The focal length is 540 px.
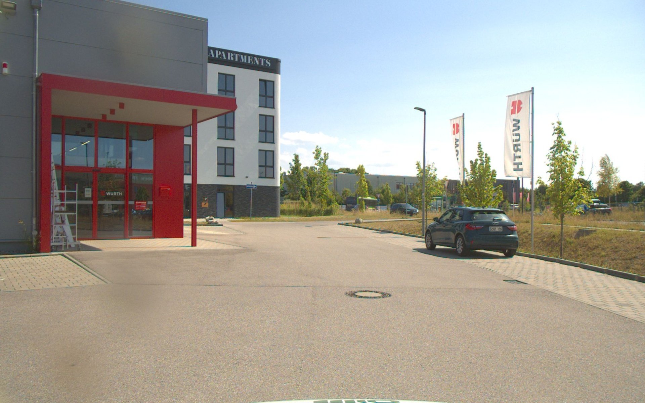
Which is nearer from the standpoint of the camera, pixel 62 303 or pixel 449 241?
pixel 62 303

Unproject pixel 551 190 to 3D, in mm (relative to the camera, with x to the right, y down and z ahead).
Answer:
(9131, -308, 22108)

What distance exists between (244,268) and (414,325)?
5.69 meters

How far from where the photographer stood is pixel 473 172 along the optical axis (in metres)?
28.1

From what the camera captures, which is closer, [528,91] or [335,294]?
[335,294]

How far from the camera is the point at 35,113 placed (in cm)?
1401

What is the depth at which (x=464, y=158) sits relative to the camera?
32.2 meters

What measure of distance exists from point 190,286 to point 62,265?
4.24m

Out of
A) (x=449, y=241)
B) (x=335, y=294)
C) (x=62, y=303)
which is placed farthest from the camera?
(x=449, y=241)

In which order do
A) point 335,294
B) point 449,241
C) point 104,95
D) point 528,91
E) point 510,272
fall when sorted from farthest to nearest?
point 528,91 → point 449,241 → point 104,95 → point 510,272 → point 335,294

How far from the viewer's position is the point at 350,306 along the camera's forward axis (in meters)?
7.89

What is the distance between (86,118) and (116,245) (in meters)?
4.77

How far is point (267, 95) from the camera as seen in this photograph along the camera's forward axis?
51.9m

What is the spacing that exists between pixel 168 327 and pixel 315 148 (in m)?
49.8

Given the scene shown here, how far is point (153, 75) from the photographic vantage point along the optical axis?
15.9 meters

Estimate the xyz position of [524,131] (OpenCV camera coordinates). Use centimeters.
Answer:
(934, -302, 2576)

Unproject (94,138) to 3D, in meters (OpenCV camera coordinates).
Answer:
(-8.02, -1.94, 18.67)

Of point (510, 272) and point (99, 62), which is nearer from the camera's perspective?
point (510, 272)

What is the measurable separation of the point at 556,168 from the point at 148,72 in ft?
51.2

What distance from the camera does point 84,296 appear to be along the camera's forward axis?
8393 mm

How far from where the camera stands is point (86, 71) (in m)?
14.9

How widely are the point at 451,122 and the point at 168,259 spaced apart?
24493 millimetres

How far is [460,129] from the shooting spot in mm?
32705
